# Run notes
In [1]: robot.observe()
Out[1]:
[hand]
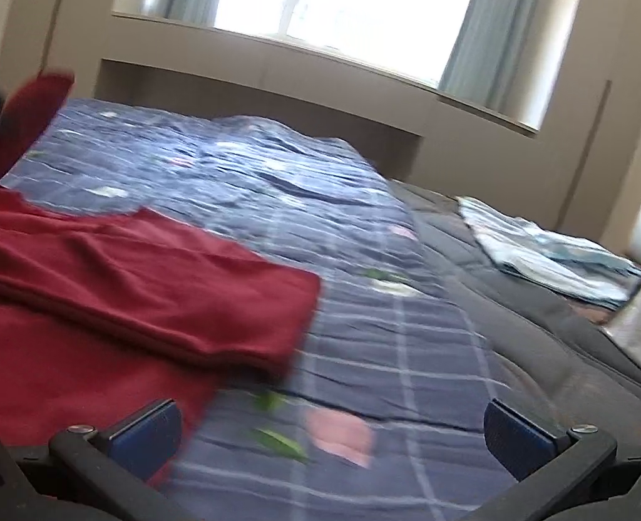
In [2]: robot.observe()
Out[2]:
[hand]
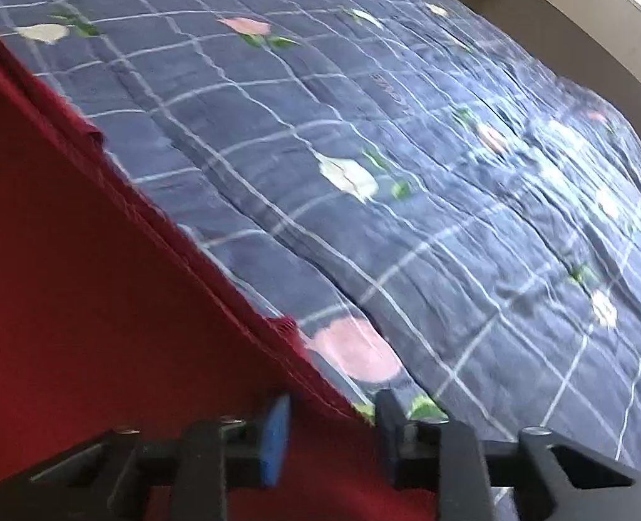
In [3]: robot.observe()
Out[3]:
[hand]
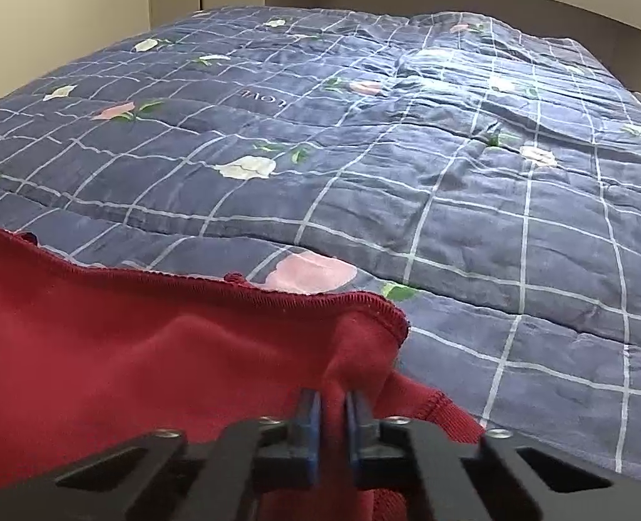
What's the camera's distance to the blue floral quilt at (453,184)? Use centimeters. 33.9 centimeters.
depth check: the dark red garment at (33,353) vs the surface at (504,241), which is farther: The surface at (504,241).
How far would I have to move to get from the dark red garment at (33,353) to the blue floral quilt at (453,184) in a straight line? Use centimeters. 29.6 centimeters.
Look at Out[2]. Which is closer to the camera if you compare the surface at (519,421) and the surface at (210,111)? The surface at (519,421).
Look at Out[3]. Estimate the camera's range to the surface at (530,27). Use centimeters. 136.6 centimeters.
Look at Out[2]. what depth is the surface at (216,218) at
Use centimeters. 26.5 centimeters.
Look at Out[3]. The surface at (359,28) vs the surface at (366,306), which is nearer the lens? The surface at (366,306).
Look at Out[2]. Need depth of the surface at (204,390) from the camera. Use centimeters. 15.0 centimeters.
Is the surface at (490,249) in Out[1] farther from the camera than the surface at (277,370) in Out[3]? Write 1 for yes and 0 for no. 1
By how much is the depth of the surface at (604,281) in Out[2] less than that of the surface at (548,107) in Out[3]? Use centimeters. 12.1 centimeters.
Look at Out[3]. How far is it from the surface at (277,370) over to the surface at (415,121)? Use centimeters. 33.8 centimeters.
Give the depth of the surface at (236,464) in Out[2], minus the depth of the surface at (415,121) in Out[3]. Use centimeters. -35.2 centimeters.
